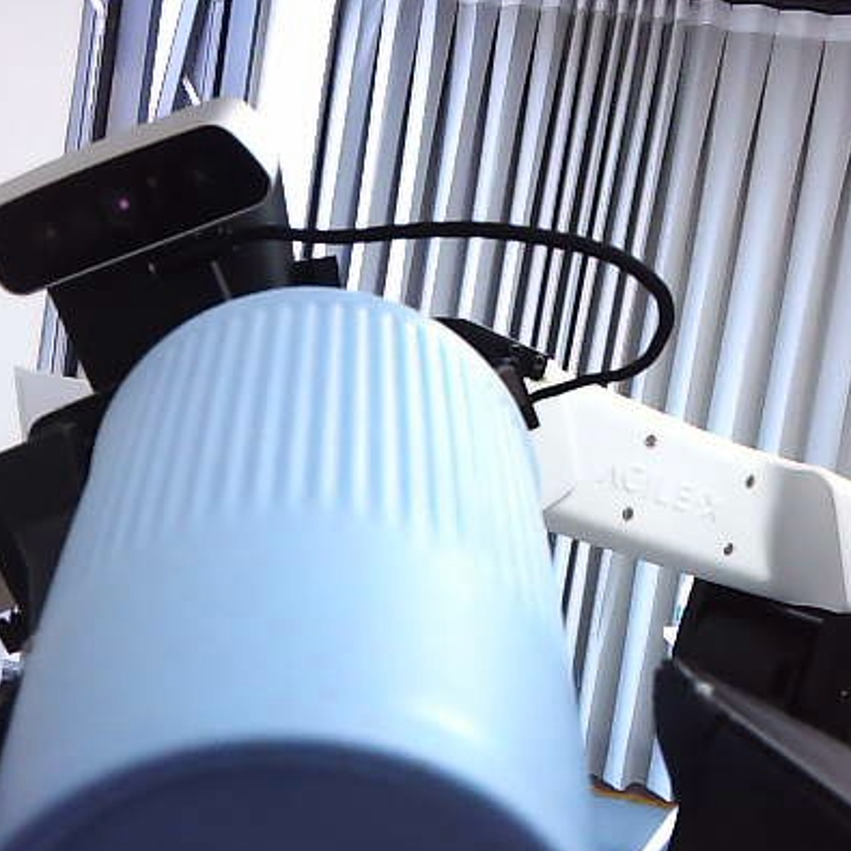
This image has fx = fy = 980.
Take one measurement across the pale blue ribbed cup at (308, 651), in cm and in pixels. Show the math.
Actual size ≈ 5.6 cm
Edges: (31, 651), (563, 651)
Size in the image = 563 - 31 = 532 px
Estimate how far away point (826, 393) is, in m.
3.52
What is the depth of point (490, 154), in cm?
365.3
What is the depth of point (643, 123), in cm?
355.9
